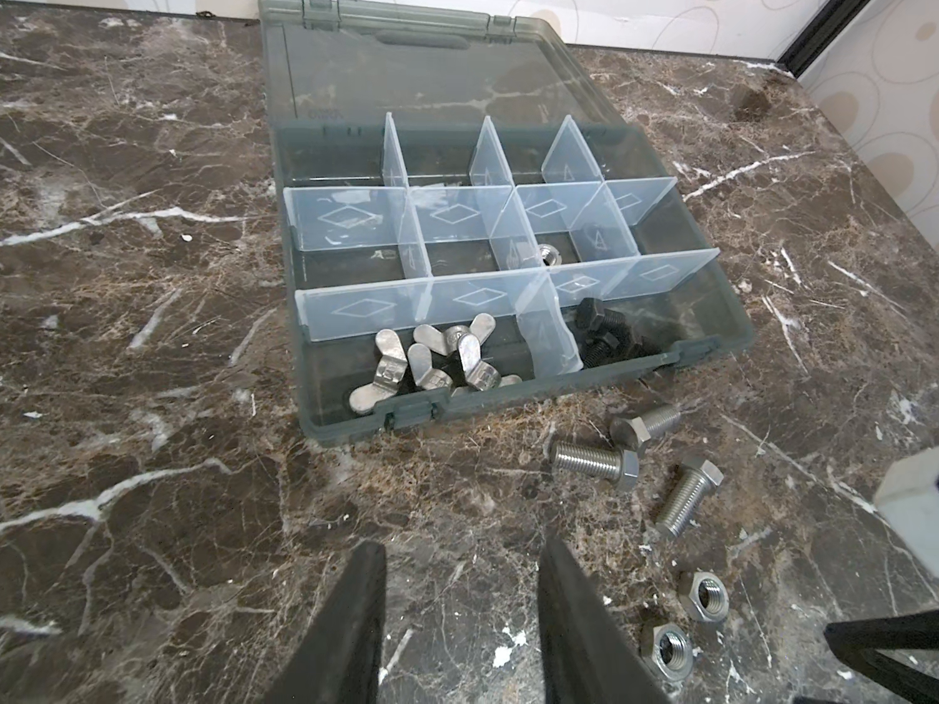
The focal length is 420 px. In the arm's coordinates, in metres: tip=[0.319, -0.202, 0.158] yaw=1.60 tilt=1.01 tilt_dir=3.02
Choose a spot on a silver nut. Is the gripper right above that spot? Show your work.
Silver nut: at (700, 588)
Where the gripper would land: (393, 575)
Offset right in the image ~ 0.183 m
Offset up in the image ~ -0.005 m
Image right, in the arm's axes = (cos(yaw), sin(yaw)) = (cos(1.60), sin(1.60)) = (-0.029, 1.000)
Image up, in the arm's axes = (-sin(yaw), cos(yaw)) = (-1.000, -0.029)
Move = offset right * image right + offset up * image up = 0.183 * (-0.029, 1.000) + (-0.005) * (-1.000, -0.029) = (0.000, 0.183) m
New position = tip + move = (0.319, -0.202) + (0.000, 0.183) = (0.319, -0.019) m
Length of the move = sqrt(0.000**2 + 0.183**2) = 0.183 m
Lined up (within 0.02 m)? 0.183 >= 0.02, so no
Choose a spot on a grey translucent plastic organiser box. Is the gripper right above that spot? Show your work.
Grey translucent plastic organiser box: at (422, 206)
Where the gripper would land: (393, 575)
Offset right in the image ~ -0.003 m
Offset up in the image ~ 0.196 m
Image right, in the arm's axes = (cos(yaw), sin(yaw)) = (cos(1.60), sin(1.60)) = (-0.029, 1.000)
Image up, in the arm's axes = (-sin(yaw), cos(yaw)) = (-1.000, -0.029)
Move = offset right * image right + offset up * image up = -0.003 * (-0.029, 1.000) + 0.196 * (-1.000, -0.029) = (-0.196, -0.009) m
New position = tip + move = (0.319, -0.202) + (-0.196, -0.009) = (0.123, -0.211) m
Length of the move = sqrt((-0.196)**2 + (-0.009)**2) = 0.196 m
Lined up (within 0.02 m)? 0.196 >= 0.02, so no
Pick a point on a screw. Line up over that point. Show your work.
Screw: at (700, 474)
Where the gripper would land: (393, 575)
Offset right in the image ~ 0.185 m
Offset up in the image ~ 0.053 m
Image right, in the arm's axes = (cos(yaw), sin(yaw)) = (cos(1.60), sin(1.60)) = (-0.029, 1.000)
Image up, in the arm's axes = (-sin(yaw), cos(yaw)) = (-1.000, -0.029)
Move = offset right * image right + offset up * image up = 0.185 * (-0.029, 1.000) + 0.053 * (-1.000, -0.029) = (-0.058, 0.183) m
New position = tip + move = (0.319, -0.202) + (-0.058, 0.183) = (0.261, -0.019) m
Length of the move = sqrt((-0.058)**2 + 0.183**2) = 0.192 m
Lined up before moving (within 0.02 m)? 0.192 >= 0.02, so no
